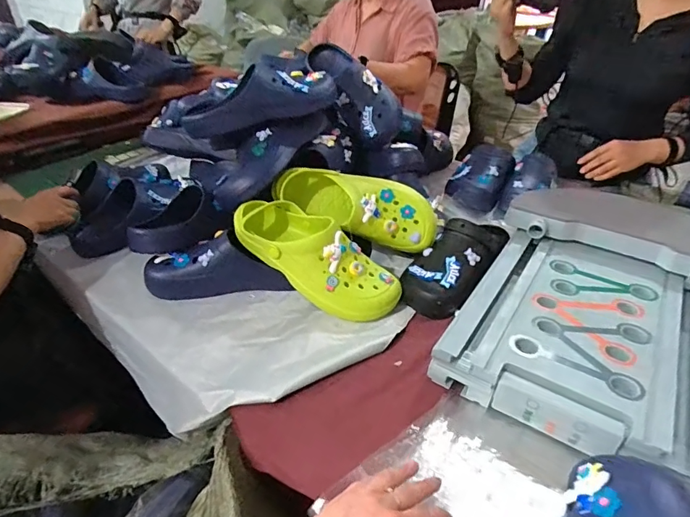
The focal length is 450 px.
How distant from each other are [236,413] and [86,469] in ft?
1.230

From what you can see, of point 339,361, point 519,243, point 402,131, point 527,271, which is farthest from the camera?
point 402,131

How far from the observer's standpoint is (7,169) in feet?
3.637

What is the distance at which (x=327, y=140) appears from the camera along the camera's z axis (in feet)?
2.998

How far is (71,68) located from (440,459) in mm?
1475

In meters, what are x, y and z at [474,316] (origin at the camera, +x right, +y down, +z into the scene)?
(0.178, 0.080, 0.635)

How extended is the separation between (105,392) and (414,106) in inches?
55.01

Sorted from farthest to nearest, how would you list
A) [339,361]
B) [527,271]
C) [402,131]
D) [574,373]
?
[402,131], [527,271], [339,361], [574,373]

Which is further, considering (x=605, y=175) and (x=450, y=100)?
(x=450, y=100)

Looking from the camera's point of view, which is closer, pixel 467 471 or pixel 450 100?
pixel 467 471

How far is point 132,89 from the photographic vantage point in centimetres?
135.1

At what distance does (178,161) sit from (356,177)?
2.073 feet

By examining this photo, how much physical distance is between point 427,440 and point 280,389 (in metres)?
0.196

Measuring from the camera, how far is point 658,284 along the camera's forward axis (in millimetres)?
717

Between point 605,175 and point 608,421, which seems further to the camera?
point 605,175

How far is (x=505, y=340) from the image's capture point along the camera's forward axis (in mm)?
599

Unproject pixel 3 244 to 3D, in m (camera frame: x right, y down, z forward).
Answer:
(-0.538, -0.022, 0.669)

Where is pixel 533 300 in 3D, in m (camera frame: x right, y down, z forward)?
(0.272, 0.061, 0.670)

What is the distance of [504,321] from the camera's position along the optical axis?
2.070 ft

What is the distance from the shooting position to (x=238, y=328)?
27.45 inches

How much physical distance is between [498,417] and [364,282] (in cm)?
26.9

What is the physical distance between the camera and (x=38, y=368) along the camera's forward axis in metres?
0.821

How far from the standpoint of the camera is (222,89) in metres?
1.116
